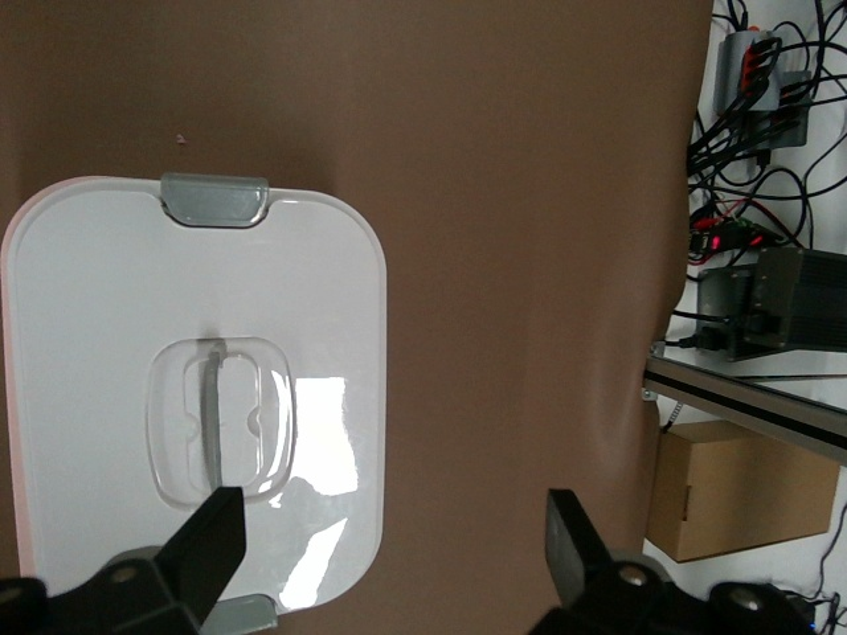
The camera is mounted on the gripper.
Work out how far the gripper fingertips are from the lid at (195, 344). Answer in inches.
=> I'd put it at 9.0in.
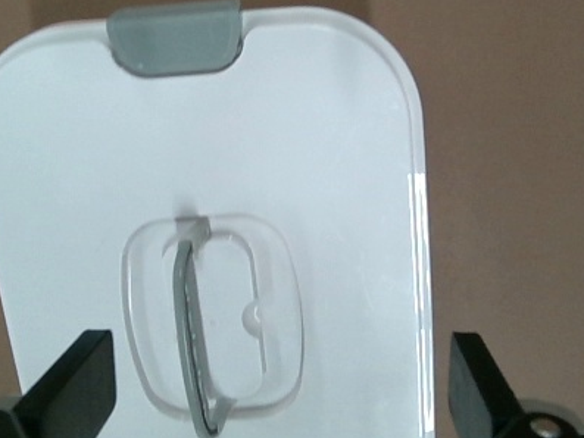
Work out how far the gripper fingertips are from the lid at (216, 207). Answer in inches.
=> I'd put it at 5.4in.
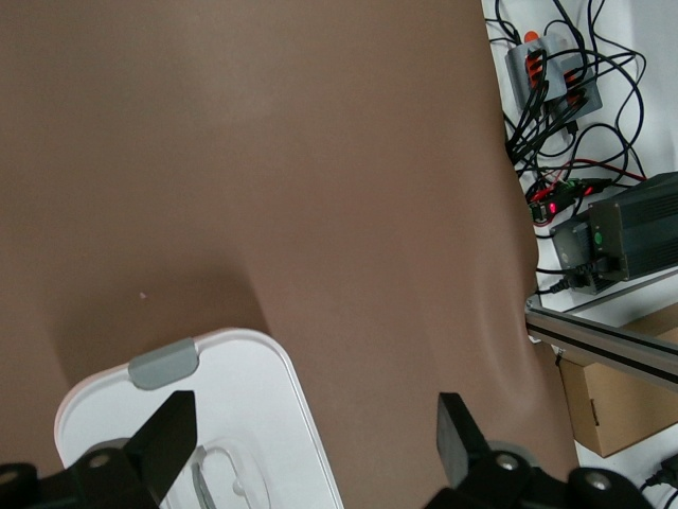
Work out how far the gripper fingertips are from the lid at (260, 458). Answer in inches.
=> I'd put it at 12.6in.
